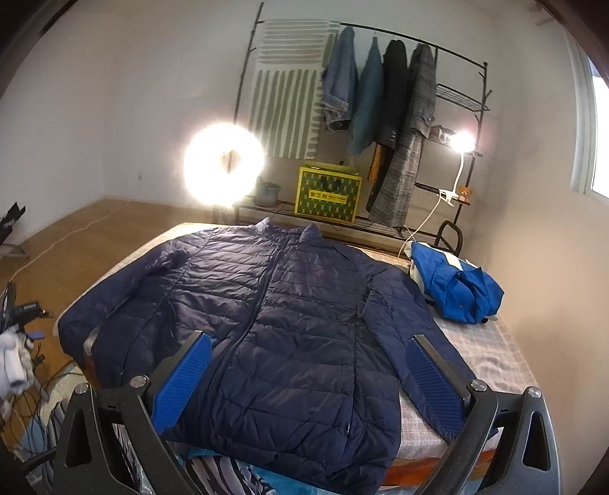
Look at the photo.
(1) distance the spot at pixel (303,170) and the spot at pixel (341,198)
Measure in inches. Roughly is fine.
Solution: 11 in.
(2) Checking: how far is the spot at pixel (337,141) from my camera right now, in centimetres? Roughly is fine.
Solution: 128 cm.
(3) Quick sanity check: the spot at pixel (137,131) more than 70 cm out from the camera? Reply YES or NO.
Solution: YES.
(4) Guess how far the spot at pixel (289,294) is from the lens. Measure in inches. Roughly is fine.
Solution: 22 in.
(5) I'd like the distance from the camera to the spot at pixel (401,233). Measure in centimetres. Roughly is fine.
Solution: 137 cm.
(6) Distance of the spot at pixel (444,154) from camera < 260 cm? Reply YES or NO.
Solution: YES.
